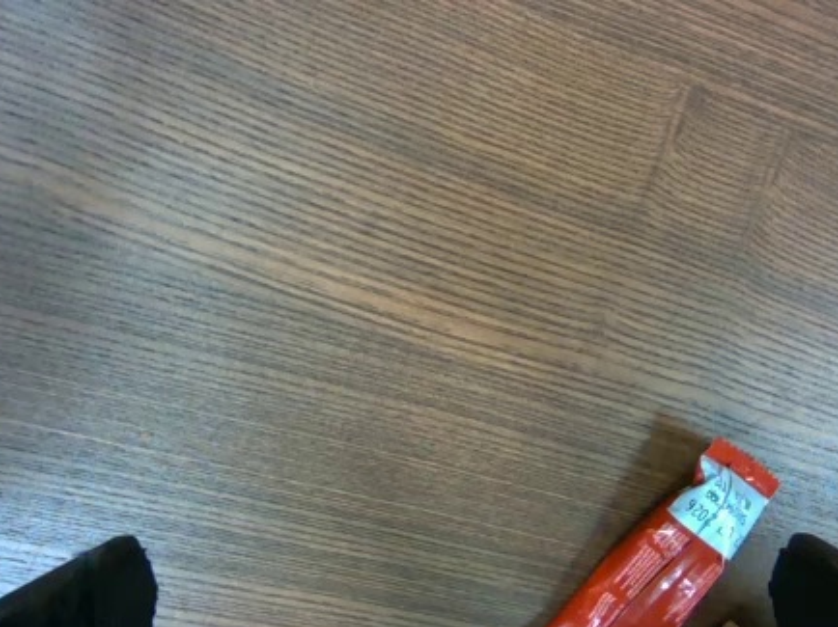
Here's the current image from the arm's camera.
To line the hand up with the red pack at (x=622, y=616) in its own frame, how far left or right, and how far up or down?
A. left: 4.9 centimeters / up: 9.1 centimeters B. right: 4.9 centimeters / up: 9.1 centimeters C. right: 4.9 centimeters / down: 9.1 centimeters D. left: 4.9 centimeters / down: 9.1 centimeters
C
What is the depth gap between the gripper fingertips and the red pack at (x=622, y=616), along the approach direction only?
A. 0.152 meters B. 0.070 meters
B
